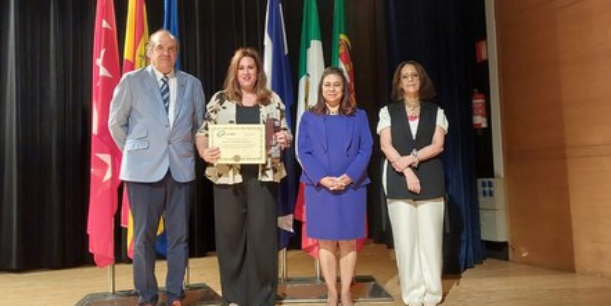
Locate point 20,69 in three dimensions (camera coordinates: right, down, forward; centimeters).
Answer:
(-237, -69, 428)

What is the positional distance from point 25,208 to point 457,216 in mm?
3496

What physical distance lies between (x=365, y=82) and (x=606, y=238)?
2.89 metres

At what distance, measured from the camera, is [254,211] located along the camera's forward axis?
2751 millimetres

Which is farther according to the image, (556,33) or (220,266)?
(556,33)

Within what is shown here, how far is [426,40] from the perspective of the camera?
416 centimetres

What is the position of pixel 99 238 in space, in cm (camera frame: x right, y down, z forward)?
(-121, 50, 305)

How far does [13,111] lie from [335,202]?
3025 mm

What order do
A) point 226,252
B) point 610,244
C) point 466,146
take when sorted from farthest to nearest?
1. point 466,146
2. point 610,244
3. point 226,252

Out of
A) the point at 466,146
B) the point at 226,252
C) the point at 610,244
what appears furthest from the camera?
the point at 466,146

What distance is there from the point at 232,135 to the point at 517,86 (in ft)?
8.68

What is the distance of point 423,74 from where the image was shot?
9.55 ft

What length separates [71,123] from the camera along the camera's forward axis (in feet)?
14.5

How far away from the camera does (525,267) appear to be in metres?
4.00

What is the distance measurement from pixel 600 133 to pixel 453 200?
3.61ft

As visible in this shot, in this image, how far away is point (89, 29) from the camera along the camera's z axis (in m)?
4.52

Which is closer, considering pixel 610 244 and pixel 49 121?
pixel 610 244

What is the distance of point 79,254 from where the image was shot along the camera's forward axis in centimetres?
447

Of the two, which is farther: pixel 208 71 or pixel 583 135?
pixel 208 71

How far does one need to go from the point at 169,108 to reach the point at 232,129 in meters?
0.37

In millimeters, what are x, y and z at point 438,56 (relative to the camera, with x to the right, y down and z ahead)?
(1050, -768, 4171)

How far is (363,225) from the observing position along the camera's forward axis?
278 centimetres

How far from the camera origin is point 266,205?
9.04 ft
